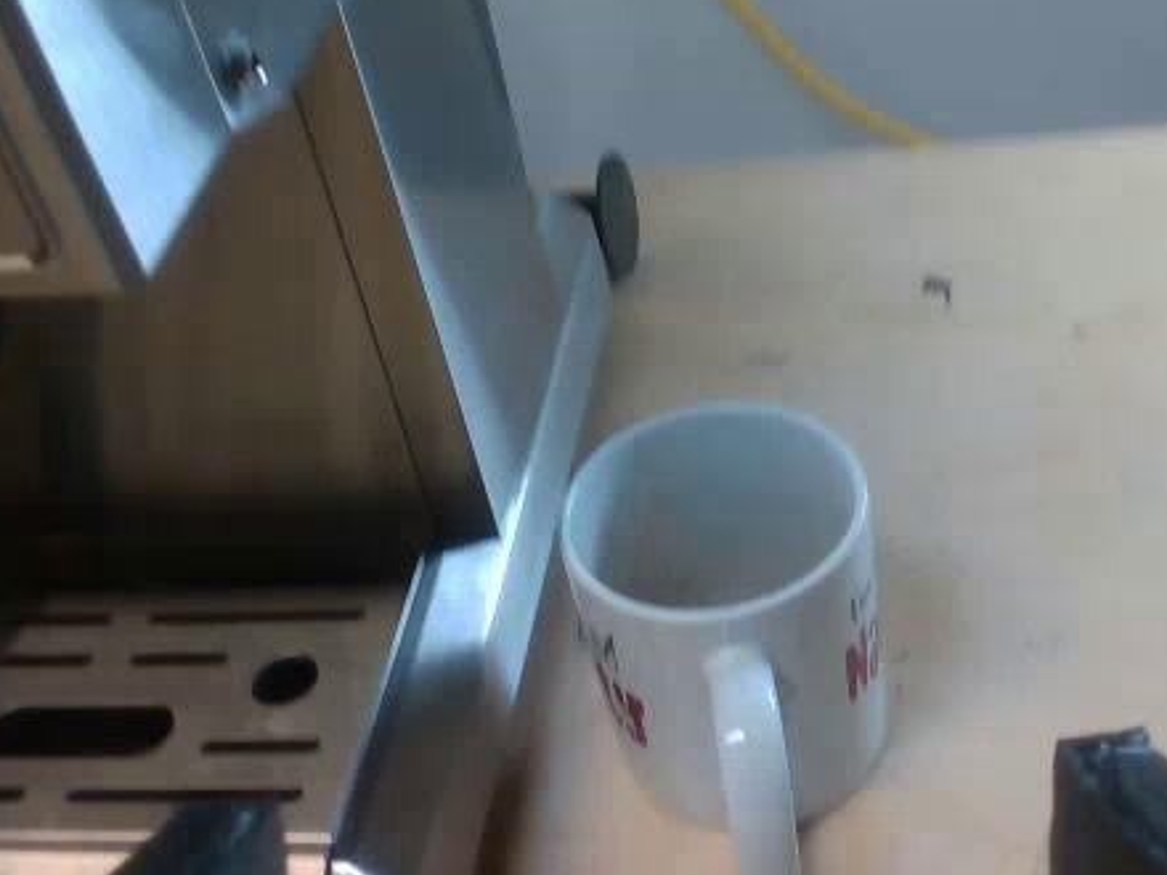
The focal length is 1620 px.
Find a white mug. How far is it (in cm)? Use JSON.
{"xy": [722, 574], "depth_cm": 47.3}
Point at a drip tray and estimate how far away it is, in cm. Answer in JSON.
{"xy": [202, 701], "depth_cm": 45.1}
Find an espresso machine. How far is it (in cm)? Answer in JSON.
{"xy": [163, 17], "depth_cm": 30.6}
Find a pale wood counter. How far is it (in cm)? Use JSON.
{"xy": [1144, 414], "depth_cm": 55.9}
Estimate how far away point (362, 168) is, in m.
0.412
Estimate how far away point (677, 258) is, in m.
0.670
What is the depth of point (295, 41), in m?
0.357
